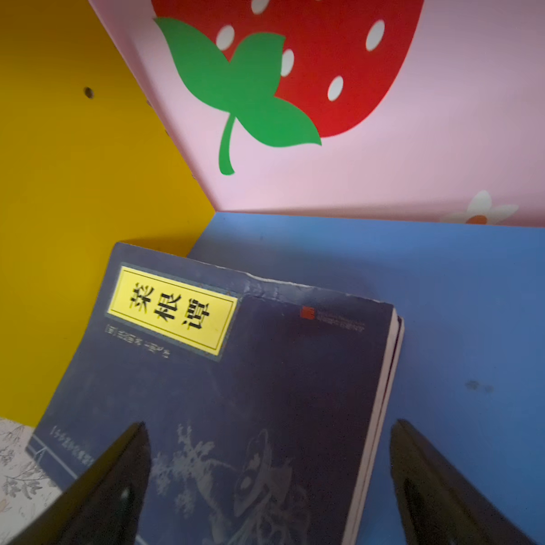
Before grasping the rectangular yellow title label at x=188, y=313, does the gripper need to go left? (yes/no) Yes.
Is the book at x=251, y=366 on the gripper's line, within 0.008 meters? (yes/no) No.
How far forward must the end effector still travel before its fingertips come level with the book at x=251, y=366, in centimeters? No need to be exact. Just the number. 5
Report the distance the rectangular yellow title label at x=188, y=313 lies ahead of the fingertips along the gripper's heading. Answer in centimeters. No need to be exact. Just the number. 8
